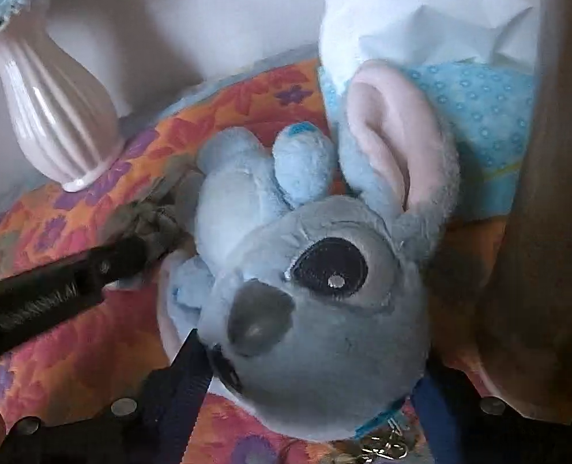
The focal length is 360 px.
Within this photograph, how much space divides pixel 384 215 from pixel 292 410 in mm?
58

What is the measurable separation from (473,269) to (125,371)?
163 mm

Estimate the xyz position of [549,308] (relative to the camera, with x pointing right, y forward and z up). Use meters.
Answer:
(0.062, 0.066, -0.018)

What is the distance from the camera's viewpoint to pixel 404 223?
9.3 centimetres

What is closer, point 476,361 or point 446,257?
point 476,361

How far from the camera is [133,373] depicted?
14.6cm

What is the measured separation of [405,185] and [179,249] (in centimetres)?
12.5

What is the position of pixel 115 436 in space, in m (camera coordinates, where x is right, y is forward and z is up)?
(-0.038, 0.062, -0.044)

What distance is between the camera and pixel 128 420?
2.65 inches

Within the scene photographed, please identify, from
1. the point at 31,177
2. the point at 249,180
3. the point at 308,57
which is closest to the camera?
the point at 249,180

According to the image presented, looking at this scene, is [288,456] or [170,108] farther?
[170,108]

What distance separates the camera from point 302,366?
83 millimetres

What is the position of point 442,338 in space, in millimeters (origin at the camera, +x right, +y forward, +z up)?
(58, 118, -39)

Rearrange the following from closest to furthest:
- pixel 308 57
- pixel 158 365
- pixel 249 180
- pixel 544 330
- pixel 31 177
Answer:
pixel 544 330
pixel 249 180
pixel 158 365
pixel 308 57
pixel 31 177

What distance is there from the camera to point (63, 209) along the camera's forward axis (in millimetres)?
267

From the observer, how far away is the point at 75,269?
0.329 ft

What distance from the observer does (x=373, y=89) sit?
0.370ft

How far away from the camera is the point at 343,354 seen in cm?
8.2

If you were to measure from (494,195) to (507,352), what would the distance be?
68mm

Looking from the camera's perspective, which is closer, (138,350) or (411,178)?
(411,178)

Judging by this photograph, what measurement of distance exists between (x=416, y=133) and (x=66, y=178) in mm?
284

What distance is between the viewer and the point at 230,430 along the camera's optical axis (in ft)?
0.388

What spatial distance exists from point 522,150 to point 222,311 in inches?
4.66
